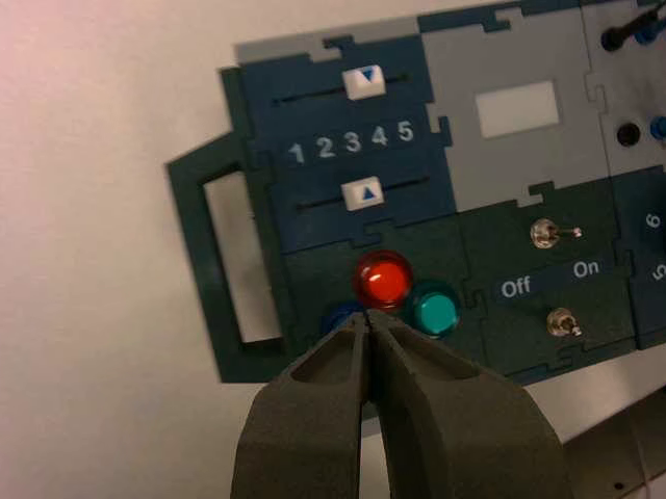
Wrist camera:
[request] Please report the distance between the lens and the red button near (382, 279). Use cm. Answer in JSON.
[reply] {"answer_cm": 23.9}
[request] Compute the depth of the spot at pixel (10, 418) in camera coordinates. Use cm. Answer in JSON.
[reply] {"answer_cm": 30.3}
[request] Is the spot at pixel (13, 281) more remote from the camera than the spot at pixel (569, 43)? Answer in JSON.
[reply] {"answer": true}
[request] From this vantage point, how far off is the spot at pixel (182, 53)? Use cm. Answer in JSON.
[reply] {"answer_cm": 30.7}
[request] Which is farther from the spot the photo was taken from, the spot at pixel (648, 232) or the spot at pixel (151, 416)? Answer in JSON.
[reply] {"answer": "spot at pixel (151, 416)"}
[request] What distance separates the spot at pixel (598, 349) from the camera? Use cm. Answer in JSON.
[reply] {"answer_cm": 27.3}
